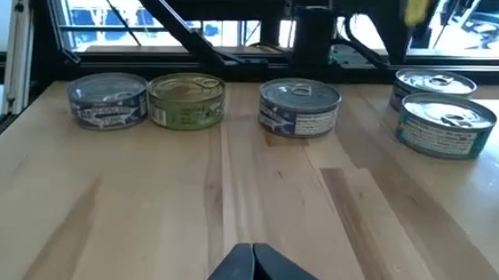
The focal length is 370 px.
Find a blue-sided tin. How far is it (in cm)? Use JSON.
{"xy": [108, 98], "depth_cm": 37.7}
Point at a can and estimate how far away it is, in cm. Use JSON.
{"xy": [446, 125], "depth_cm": 34.0}
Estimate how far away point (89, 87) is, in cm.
40.0
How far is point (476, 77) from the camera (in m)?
0.519
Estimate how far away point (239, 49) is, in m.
0.581
